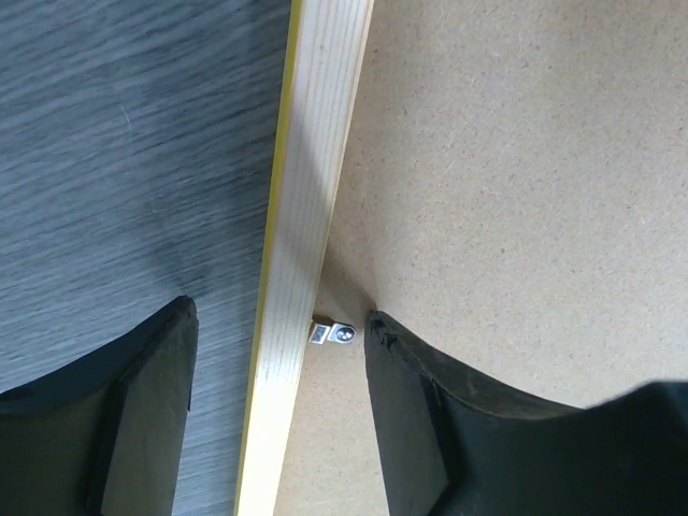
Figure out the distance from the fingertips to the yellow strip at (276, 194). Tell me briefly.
Looks like 0.041 meters.
